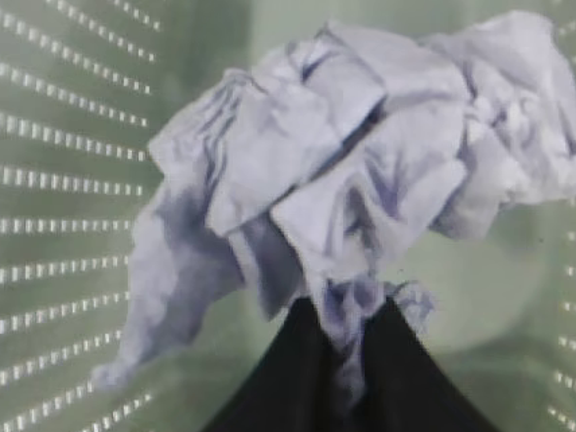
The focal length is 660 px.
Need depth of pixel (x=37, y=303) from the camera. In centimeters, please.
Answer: Approximately 16.3 cm.
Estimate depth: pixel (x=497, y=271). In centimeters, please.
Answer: 20.4 cm or so.
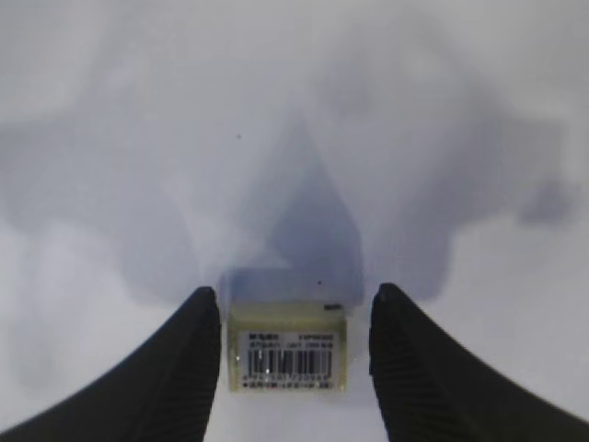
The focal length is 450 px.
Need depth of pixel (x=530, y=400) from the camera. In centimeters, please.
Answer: Approximately 7.0 cm.
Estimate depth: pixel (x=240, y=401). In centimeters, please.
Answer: 13.6 cm or so.
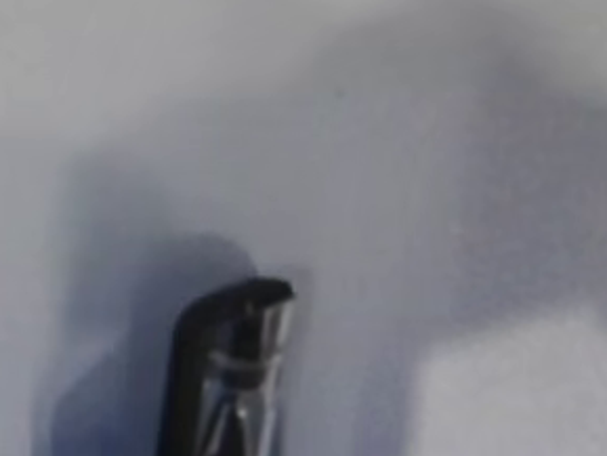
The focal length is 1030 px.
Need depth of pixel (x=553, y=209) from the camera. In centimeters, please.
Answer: Approximately 12.2 cm.
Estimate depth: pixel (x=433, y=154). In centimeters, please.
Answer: 11.9 cm or so.
